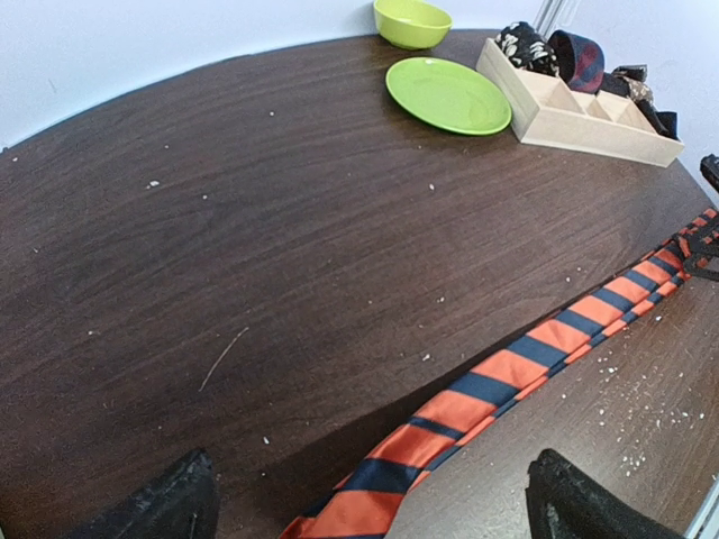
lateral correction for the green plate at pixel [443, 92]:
Right.
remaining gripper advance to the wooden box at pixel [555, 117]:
34.6cm.
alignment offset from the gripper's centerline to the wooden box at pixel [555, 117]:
20.4cm right, then 10.5cm up.
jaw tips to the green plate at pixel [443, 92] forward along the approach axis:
39.9cm.
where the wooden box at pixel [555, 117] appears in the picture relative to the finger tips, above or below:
Above.
